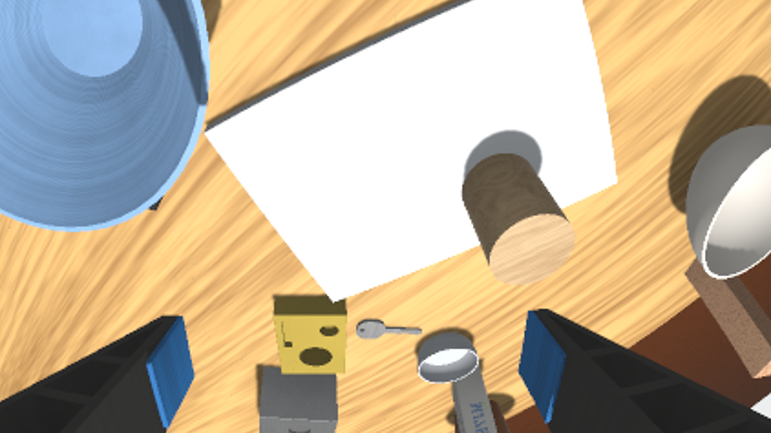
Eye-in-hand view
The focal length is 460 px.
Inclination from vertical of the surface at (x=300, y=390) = 0 degrees
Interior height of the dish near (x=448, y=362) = 17 mm
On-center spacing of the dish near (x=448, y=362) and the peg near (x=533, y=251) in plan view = 174 mm
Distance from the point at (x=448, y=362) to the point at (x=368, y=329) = 93 mm
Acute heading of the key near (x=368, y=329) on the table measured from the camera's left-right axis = 12 degrees
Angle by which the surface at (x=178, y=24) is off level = 54 degrees
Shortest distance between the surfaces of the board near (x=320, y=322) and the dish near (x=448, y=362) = 61 mm
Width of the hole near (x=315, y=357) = 26 mm
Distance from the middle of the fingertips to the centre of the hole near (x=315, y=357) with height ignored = 216 mm
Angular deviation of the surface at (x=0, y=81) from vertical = 37 degrees
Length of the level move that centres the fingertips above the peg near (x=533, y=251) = 117 mm
